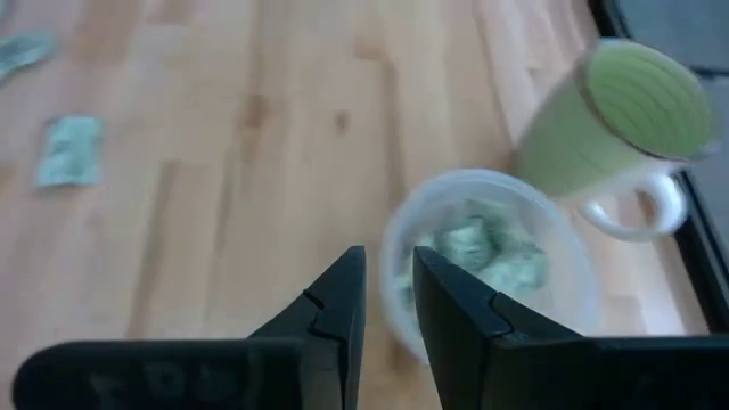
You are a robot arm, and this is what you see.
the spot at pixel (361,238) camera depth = 0.260 m
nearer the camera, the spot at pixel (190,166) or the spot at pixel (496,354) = the spot at pixel (496,354)
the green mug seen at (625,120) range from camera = 0.253 m
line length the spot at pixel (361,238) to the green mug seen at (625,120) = 0.200 m
